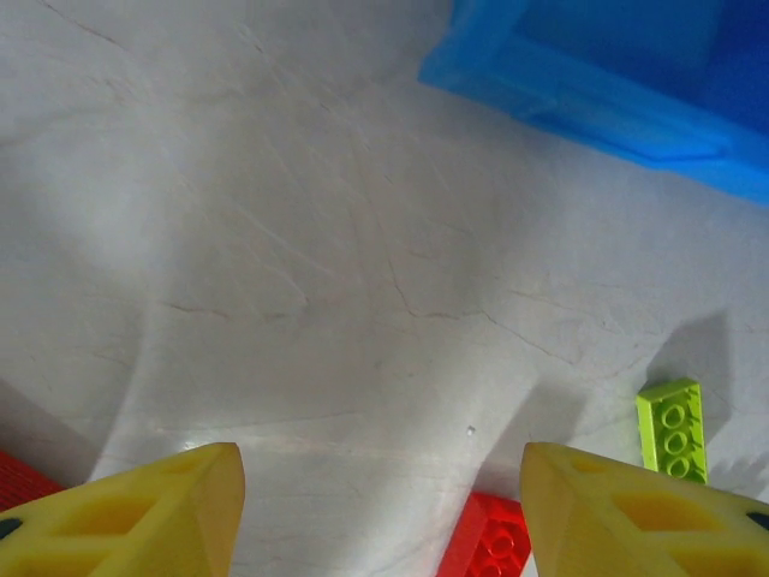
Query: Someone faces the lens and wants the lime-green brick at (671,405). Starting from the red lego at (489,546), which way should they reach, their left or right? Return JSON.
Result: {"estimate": "left"}
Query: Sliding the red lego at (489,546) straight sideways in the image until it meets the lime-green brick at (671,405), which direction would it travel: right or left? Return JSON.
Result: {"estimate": "right"}
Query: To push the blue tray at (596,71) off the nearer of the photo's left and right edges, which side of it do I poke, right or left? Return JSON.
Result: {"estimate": "left"}
